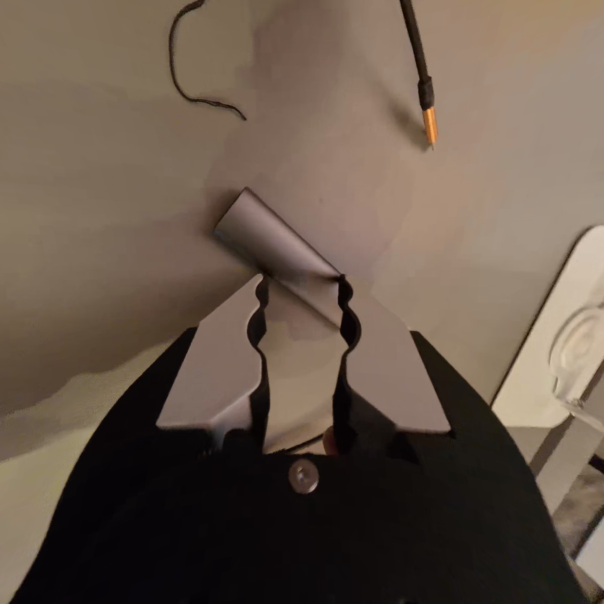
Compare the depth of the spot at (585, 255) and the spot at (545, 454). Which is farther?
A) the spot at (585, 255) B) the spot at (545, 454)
B
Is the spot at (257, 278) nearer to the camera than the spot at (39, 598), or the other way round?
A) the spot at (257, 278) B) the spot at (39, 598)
B
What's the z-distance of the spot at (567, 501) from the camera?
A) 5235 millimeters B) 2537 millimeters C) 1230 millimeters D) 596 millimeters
B
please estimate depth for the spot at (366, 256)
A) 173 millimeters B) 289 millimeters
A
